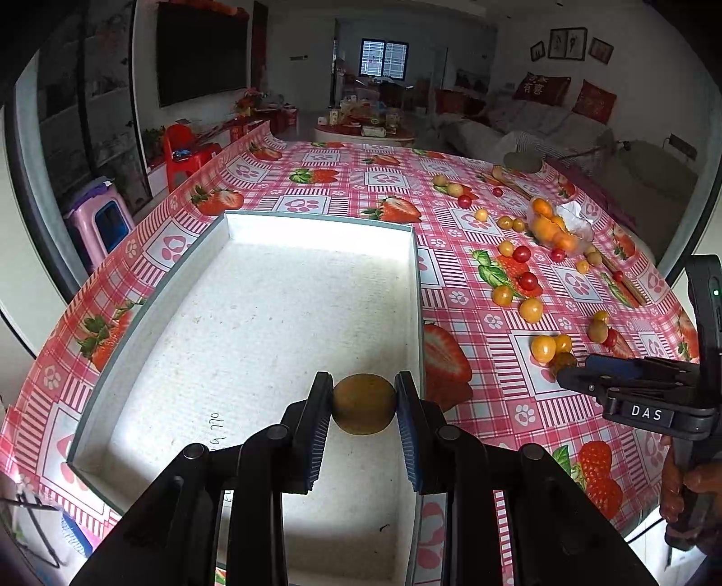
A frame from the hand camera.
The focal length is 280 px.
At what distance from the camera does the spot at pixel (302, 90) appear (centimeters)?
358.5 cm
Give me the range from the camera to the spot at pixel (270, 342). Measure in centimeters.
19.8 cm
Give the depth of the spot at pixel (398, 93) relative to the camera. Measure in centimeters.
401.1 cm
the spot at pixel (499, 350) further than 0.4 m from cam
No
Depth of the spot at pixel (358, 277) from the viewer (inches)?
10.2 in
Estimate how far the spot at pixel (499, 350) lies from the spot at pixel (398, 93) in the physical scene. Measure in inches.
218.6 in
